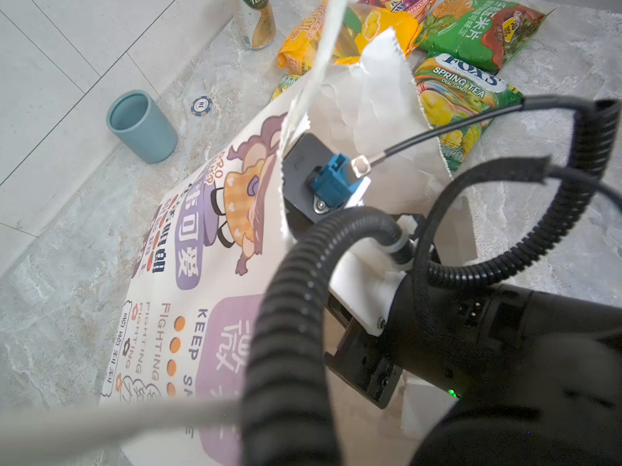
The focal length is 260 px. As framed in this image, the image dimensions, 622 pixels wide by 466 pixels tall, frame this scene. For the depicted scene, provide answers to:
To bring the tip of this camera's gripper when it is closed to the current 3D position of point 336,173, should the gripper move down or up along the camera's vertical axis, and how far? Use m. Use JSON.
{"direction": "up", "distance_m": 0.077}

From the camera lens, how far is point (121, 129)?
405 millimetres

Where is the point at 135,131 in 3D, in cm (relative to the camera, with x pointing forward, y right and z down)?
(37.5, -26.1, -14.1)

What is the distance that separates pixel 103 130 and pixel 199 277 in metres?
0.51

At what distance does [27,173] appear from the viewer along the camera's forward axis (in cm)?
40.3

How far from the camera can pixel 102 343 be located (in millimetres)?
330

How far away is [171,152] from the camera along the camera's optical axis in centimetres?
43.6

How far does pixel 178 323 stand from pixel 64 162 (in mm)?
502

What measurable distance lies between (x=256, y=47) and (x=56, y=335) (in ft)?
1.81

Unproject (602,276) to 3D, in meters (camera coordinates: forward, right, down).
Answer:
(0.297, 0.307, 0.043)

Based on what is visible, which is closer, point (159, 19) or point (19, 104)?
point (19, 104)

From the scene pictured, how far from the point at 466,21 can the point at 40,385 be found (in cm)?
77.2

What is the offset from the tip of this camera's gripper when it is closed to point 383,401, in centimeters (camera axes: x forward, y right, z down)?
(7.4, 5.3, 4.6)

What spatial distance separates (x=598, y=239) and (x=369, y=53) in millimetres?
344

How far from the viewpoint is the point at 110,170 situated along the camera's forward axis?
0.44m

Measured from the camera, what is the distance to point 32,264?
390 mm

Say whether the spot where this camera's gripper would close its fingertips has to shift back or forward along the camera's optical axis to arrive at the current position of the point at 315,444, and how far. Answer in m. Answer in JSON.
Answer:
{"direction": "back", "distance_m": 0.057}

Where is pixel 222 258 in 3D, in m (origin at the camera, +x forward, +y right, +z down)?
(0.124, -0.043, 0.012)

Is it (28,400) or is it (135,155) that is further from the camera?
(135,155)

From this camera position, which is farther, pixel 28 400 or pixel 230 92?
pixel 230 92

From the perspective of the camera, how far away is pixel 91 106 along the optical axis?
1.442ft

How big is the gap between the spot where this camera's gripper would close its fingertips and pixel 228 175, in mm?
105

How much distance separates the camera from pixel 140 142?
39.1 centimetres

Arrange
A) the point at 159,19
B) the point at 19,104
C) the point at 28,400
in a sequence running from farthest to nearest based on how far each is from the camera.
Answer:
the point at 159,19 > the point at 19,104 > the point at 28,400

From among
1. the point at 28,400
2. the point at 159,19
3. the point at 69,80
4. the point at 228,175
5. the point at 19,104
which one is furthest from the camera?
the point at 159,19

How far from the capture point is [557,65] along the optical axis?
16.02 inches

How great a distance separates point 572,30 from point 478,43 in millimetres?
154
